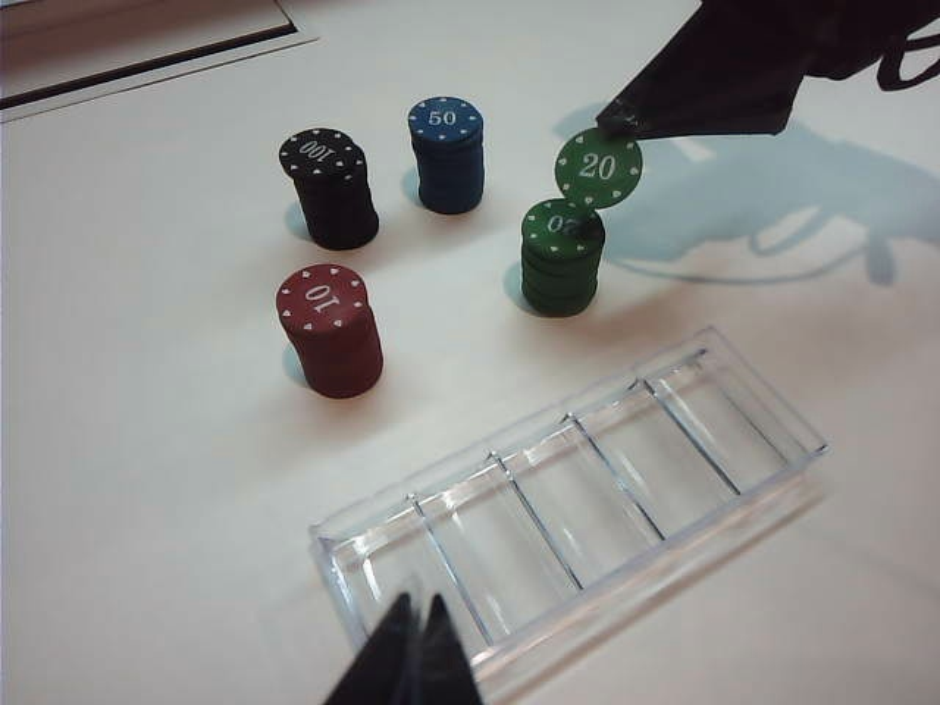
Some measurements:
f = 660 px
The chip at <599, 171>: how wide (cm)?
3.7
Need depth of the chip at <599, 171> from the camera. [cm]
30.1
